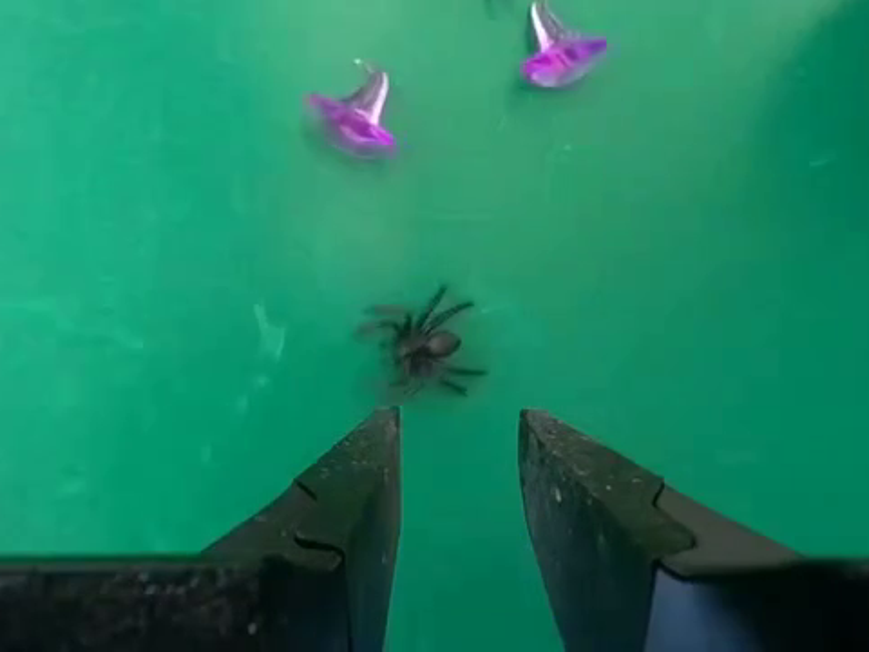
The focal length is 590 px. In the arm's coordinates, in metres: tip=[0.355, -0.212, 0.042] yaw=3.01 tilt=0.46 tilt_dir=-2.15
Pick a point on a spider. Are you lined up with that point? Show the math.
Spider: pixel (422, 345)
Where the gripper would land: (415, 415)
Gap right in the picture ≈ 0.002 m
Gap up in the picture ≈ 0.018 m
Picture right, in the arm's axes = (cos(yaw), sin(yaw)) = (cos(3.01), sin(3.01)) = (-0.991, 0.131)
Picture up, in the arm's axes = (-sin(yaw), cos(yaw)) = (-0.131, -0.991)
Move = gap right · picture right + gap up · picture up = 0.002 · (-0.991, 0.131) + 0.018 · (-0.131, -0.991) = (-0.004, -0.018) m
Target = tip + move = (0.355, -0.212) + (-0.004, -0.018) = (0.351, -0.230) m
Distance to move = √((-0.004)² + (-0.018)²) = 0.018 m
Lined up (within 0.02 m)? 0.018 < 0.02, so yes
